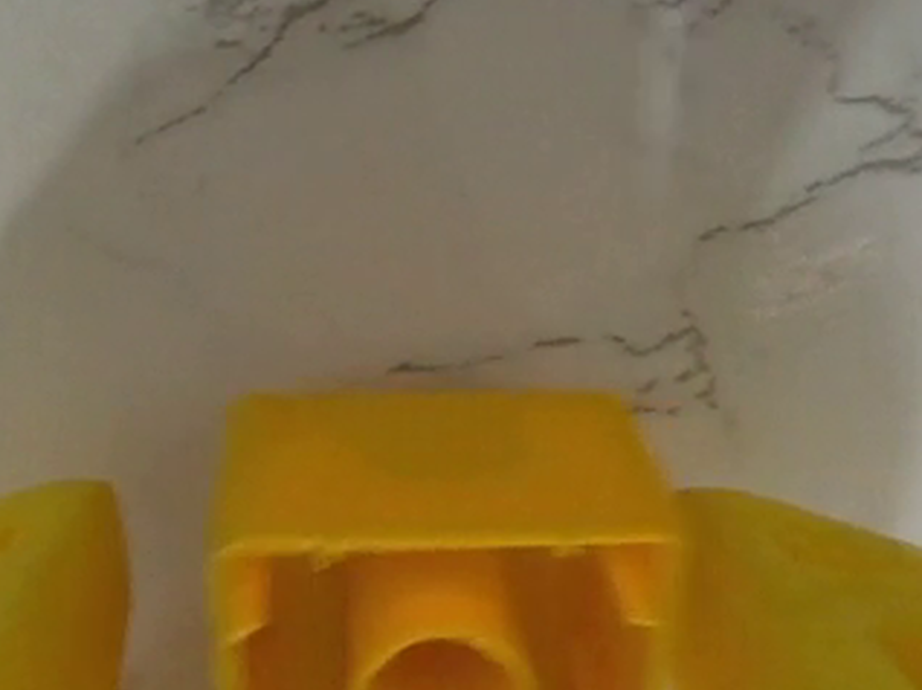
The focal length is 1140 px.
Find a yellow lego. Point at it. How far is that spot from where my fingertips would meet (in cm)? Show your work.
Where the fingertips would meet: pixel (396, 546), depth ≈ 9.5 cm
Yellow lego: pixel (442, 566), depth ≈ 7.9 cm
Forward = object depth - fingertip depth = 7.9 - 9.5 = -1.6 cm
Right of the fingertips ≈ 0.3 cm
Down from the fingertips ≈ -0.4 cm
Straight-line distance = √(forward² + right² + down²) = √((-1.6)² + 0.3² + (-0.4)²) = 1.7 cm
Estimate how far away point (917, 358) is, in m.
0.098
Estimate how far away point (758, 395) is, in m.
0.099
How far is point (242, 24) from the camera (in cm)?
8.7
